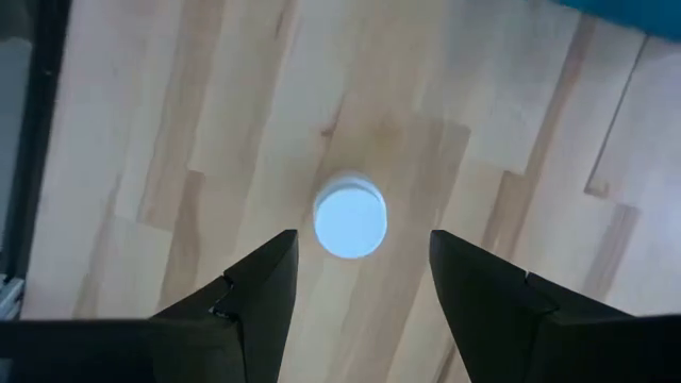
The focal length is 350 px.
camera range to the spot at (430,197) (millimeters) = 239
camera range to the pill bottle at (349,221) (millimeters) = 170
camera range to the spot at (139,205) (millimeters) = 244
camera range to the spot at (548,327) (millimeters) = 56
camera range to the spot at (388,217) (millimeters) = 242
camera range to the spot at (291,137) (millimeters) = 235
